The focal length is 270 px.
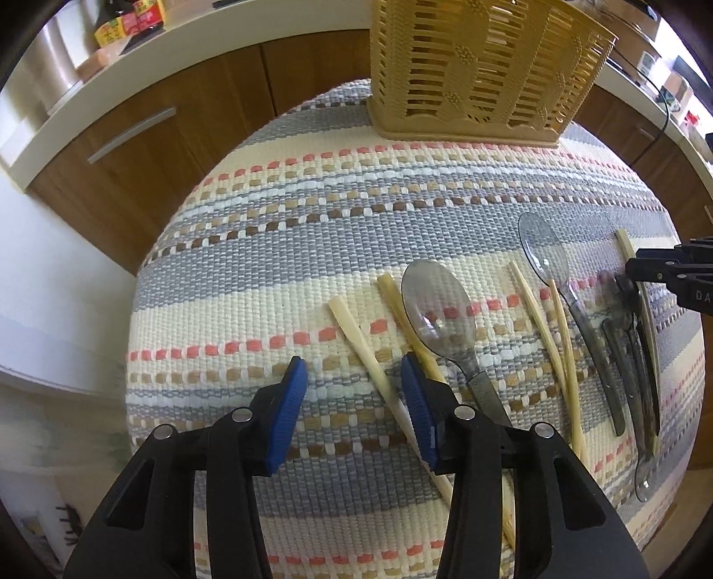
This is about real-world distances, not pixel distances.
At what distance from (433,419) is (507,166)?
0.620ft

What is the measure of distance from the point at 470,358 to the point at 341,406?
66mm

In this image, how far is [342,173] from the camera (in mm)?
165

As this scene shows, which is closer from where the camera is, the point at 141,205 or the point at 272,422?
the point at 272,422

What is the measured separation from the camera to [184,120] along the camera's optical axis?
0.693ft

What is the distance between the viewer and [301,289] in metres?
0.138

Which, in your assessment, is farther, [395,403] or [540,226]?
[540,226]

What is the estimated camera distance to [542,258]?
0.142m

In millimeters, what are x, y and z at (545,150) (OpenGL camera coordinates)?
(171, 131, -178)

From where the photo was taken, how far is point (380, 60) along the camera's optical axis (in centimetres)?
12.9

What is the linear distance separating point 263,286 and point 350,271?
4.7 centimetres

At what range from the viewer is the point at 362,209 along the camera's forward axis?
154 millimetres

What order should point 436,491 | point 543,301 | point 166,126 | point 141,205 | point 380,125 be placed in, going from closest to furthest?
1. point 436,491
2. point 543,301
3. point 380,125
4. point 166,126
5. point 141,205

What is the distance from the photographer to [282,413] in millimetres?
80

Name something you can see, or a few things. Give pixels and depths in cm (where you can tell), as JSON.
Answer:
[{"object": "tan slotted basket", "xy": [481, 67]}, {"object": "striped woven mat", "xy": [276, 232], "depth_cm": 15.0}, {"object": "white counter", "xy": [187, 35]}]

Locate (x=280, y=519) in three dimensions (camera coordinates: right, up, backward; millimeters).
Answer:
(-38, -111, -99)

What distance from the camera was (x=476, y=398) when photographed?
11.5 centimetres

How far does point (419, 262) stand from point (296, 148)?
0.402 ft
